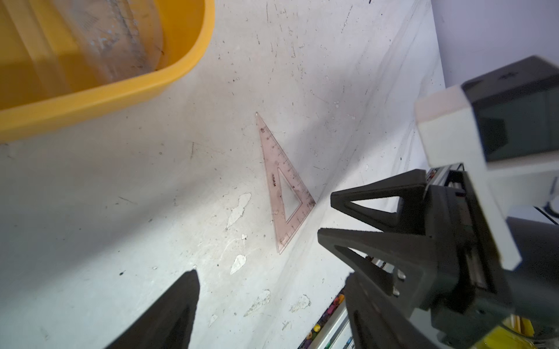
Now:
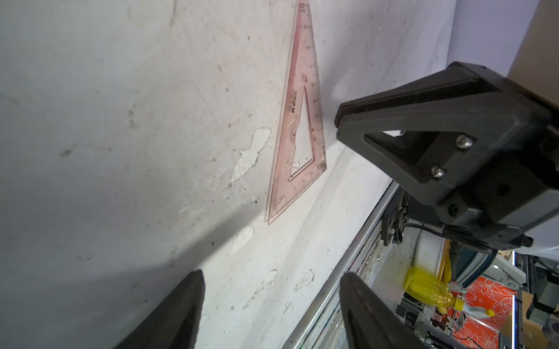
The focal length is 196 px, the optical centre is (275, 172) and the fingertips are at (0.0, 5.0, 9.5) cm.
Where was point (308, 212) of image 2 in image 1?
[293, 246]
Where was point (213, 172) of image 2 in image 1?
[215, 222]
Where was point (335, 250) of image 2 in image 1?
[332, 280]
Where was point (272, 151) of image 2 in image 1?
[254, 206]
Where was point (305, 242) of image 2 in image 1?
[295, 270]
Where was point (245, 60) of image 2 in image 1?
[230, 161]
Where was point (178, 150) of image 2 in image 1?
[196, 213]
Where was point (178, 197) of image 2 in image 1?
[196, 237]
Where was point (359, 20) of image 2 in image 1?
[315, 109]
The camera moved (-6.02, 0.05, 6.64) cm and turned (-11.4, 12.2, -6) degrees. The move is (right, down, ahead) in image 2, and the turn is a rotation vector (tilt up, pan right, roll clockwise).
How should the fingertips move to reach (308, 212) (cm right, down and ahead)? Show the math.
Same point in image 1: (293, 246)
Lens distortion: small
With the camera's turn undone = (293, 246) rotated by (11.4, -12.2, 6) degrees = (246, 204)
Parallax in x = 246 − 308 = -62 px
Pixels from centre = 246 − 275 = -29 px
Depth = (focal length × move right − pixels from centre × move ahead) ÷ parallax = (196 × (-6.02) − (-29) × 6.64) ÷ (-62) = (-1179.92 − (-192.56)) ÷ (-62) = -987.36 ÷ (-62) = 15.9 cm
Right of the camera ≈ 2.7 cm
Down from the camera ≈ 3.0 cm
Offset = (right, down, depth) − fingertips = (2.7, 3.0, 15.9) − (0.0, 5.0, 9.5) = (2.7, -2.0, 6.4) cm
Between the fingers? no
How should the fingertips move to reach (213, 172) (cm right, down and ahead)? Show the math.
Same point in image 1: (215, 222)
Lens distortion: small
With the camera's turn undone = (215, 222) rotated by (11.4, -12.2, 6) degrees = (165, 175)
Parallax in x = 165 − 213 = -48 px
Pixels from centre = 165 − 275 = -110 px
Depth = (focal length × move right − pixels from centre × move ahead) ÷ parallax = (196 × (-6.02) − (-110) × 6.64) ÷ (-48) = (-1179.92 − (-730.4)) ÷ (-48) = -449.52 ÷ (-48) = 9.4 cm
Right of the camera = (x − centre x) × depth ÷ focal length = (213 − 275) × 9.4 ÷ 196 = -3.0 cm
Down from the camera = (y − centre y) × depth ÷ focal length = (172 − 172) × 9.4 ÷ 196 = 0.0 cm
Offset = (right, down, depth) − fingertips = (-3.0, 0.0, 9.4) − (0.0, 5.0, 9.5) = (-3.0, -5.0, -0.1) cm
Between the fingers? no
